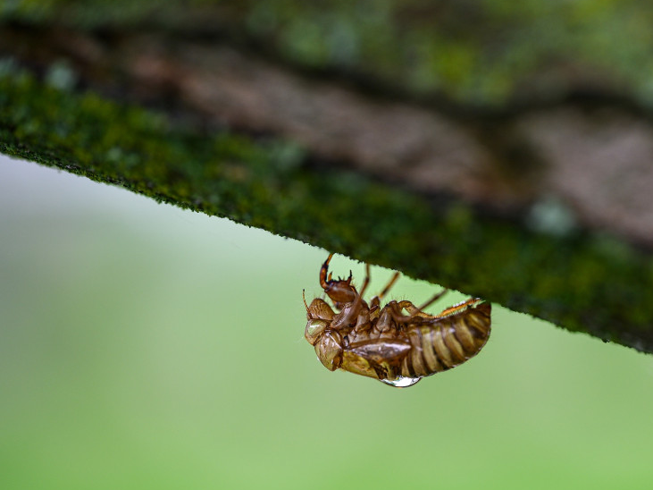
the surface at (x=619, y=107) range from camera: 7.9 cm
point-to-point distance the surface at (x=448, y=122)–the brown cicada shell located at (x=391, y=333): 7.2 cm
the brown cicada shell located at (x=391, y=333) camera distance: 14.9 cm
